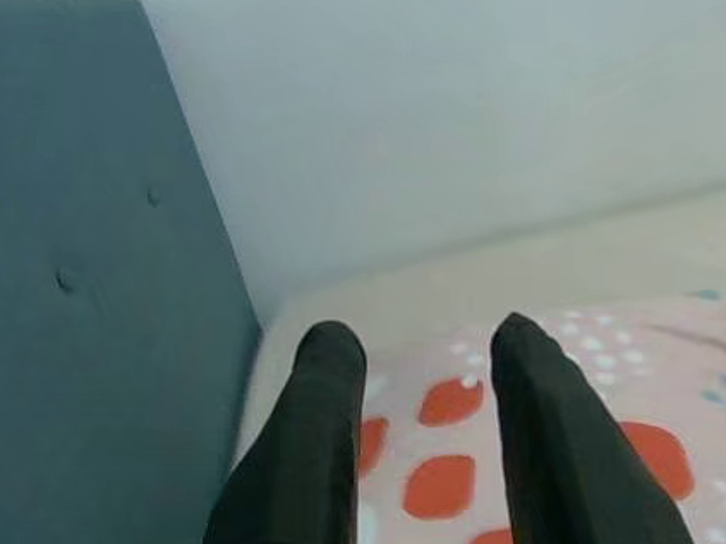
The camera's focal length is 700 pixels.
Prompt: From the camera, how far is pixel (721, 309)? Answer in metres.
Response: 0.521 metres.

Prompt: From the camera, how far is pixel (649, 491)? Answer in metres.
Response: 0.070 metres.

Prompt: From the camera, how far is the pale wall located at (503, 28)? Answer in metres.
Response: 0.843 metres.

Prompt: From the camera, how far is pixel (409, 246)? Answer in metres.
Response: 0.933 metres.

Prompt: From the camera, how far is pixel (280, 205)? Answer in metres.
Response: 0.907 metres.

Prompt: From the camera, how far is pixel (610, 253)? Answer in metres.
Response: 0.832 metres.

